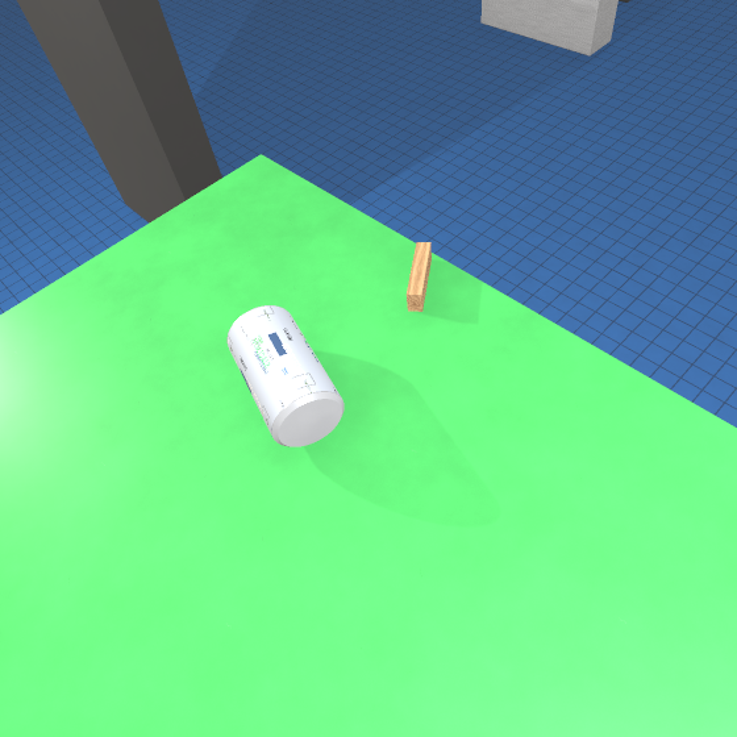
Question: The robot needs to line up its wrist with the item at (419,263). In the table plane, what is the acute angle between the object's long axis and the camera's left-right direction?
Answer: Around 80 degrees

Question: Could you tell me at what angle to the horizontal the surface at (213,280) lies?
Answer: Around 0 degrees

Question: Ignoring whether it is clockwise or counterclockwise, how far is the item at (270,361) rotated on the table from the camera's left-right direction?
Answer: Around 63 degrees

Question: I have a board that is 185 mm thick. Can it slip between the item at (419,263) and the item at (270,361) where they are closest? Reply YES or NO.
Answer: NO

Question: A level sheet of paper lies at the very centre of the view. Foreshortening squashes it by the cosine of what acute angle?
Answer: Around 38 degrees

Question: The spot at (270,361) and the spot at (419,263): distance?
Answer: Around 200 mm

